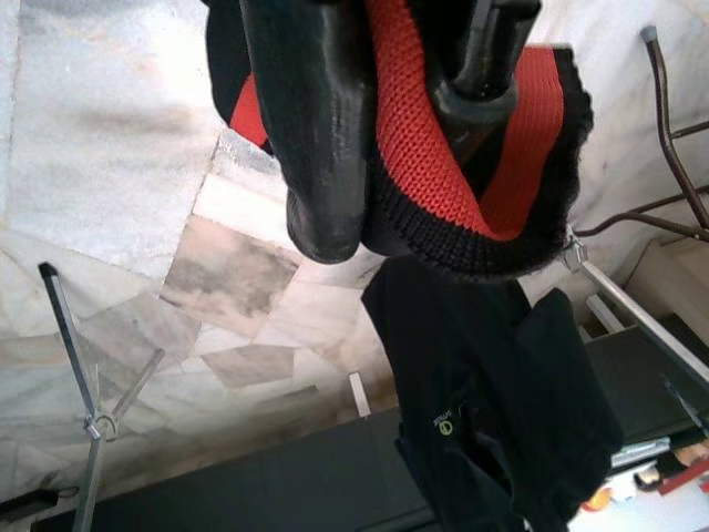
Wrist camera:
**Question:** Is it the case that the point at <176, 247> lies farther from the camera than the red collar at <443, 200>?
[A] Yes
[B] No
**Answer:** [A] Yes

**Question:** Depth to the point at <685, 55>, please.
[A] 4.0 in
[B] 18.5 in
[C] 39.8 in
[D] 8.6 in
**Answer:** [C] 39.8 in

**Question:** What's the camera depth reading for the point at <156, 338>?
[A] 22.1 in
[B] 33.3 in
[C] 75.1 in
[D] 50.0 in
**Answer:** [D] 50.0 in

